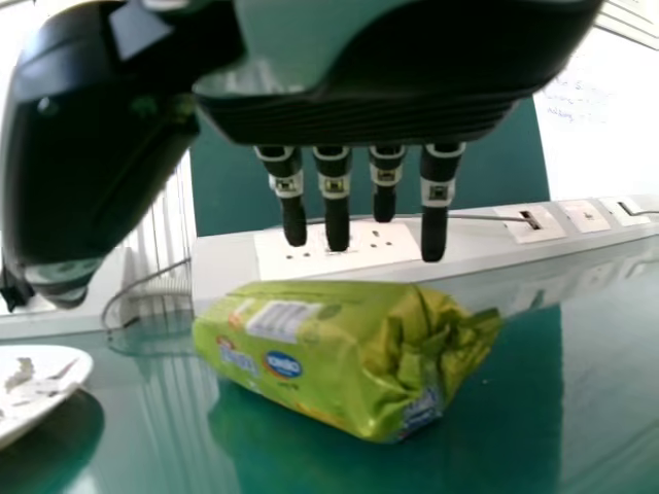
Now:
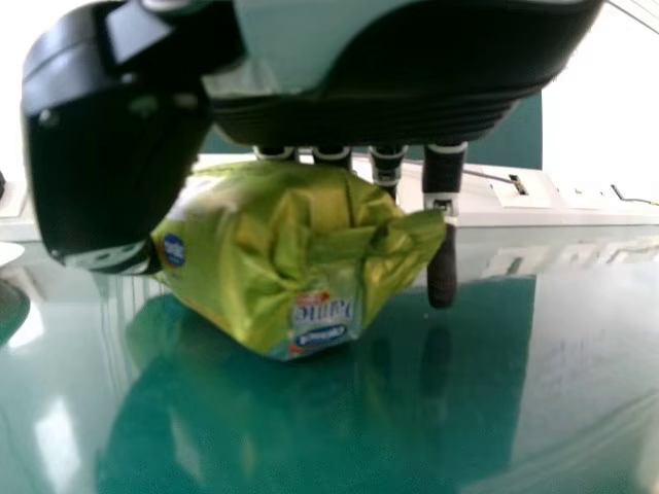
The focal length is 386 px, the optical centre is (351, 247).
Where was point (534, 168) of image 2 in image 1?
[543, 199]
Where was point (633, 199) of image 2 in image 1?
[642, 212]
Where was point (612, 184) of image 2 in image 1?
[619, 202]
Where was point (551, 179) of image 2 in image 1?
[561, 208]
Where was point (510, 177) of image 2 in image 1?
[522, 215]
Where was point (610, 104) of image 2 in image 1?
[603, 124]
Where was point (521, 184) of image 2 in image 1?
[534, 220]
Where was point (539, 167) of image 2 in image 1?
[547, 197]
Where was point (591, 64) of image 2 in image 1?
[579, 89]
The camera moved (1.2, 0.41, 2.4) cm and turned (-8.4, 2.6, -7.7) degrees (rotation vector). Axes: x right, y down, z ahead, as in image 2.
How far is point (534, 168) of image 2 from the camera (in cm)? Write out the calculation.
Match in image 1: (543, 199)
Lens distortion: too large to triangulate
Depth ≈ 67.5 cm
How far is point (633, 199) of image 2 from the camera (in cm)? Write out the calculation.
Match in image 1: (642, 212)
Lens distortion: too large to triangulate
Depth ≈ 67.5 cm
